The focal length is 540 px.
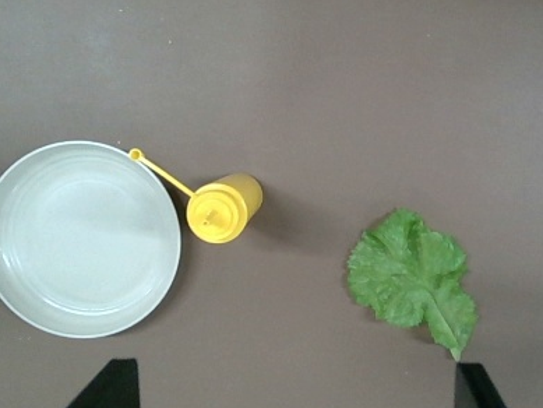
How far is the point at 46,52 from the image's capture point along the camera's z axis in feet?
1.881

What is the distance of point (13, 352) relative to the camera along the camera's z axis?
61.2 cm

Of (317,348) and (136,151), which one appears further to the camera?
(317,348)

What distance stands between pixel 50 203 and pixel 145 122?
12.7 centimetres

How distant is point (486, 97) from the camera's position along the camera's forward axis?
54.1 cm

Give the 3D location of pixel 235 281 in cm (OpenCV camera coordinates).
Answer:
(-3.7, 8.1, 58.4)

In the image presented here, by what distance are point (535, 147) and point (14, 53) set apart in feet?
1.801

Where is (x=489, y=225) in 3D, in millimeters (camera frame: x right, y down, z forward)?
(233, 23, 556)

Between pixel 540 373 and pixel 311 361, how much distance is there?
25.2 cm

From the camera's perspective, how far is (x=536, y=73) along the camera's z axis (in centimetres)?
53.4

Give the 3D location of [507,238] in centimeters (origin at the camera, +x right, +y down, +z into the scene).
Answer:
(25.3, 3.7, 55.6)

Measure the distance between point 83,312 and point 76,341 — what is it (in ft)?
0.129

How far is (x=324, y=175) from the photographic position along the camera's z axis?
1.851 feet

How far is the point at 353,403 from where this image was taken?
0.589m

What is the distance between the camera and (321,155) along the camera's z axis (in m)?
0.562

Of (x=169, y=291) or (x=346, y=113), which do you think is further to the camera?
(x=169, y=291)

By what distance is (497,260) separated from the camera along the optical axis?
559mm

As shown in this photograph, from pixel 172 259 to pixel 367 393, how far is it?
254 millimetres

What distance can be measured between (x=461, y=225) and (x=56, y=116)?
43.7cm

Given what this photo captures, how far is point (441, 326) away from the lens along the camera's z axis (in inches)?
21.86
